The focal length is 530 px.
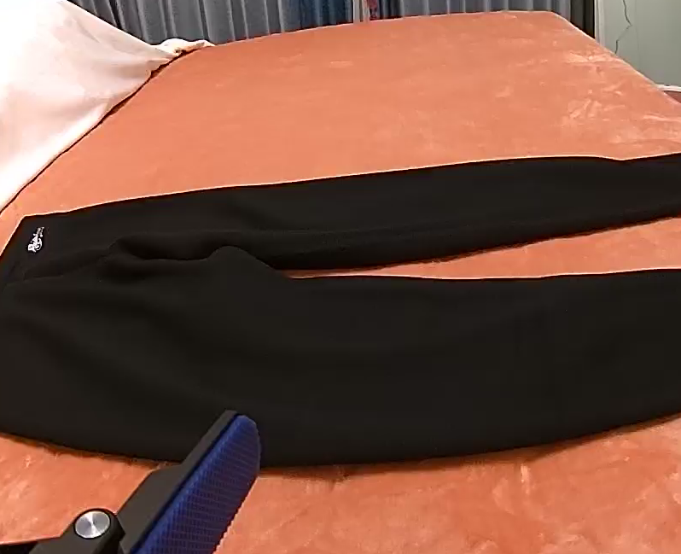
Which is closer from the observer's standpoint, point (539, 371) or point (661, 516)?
point (661, 516)

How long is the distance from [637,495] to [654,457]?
2.9 cm

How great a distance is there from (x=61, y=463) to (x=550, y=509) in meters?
0.324

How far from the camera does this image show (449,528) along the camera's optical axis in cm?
24.9

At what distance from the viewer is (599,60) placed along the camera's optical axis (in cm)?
93.6

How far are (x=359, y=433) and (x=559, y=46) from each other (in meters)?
1.095

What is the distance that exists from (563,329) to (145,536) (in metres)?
0.321

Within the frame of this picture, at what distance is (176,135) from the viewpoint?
2.975 ft

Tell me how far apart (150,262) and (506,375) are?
0.340 meters

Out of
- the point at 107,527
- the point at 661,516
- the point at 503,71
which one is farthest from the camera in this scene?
the point at 503,71

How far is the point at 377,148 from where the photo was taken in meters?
0.679

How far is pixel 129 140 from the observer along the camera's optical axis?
37.92 inches

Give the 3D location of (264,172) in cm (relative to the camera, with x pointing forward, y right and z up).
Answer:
(68.0, -10.4, 13.5)

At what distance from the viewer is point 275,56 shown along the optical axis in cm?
136.1

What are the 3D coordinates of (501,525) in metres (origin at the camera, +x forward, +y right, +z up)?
(0.243, 0.078, -0.131)

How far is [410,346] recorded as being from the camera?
35.1 centimetres

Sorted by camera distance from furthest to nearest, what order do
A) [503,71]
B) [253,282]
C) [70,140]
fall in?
[70,140] → [503,71] → [253,282]

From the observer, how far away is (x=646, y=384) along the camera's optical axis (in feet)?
0.935

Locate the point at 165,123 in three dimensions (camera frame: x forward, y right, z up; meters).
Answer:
(1.005, -0.371, 0.303)

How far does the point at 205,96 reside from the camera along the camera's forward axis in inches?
44.31

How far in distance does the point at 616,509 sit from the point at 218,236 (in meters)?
0.403

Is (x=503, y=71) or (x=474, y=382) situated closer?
(x=474, y=382)
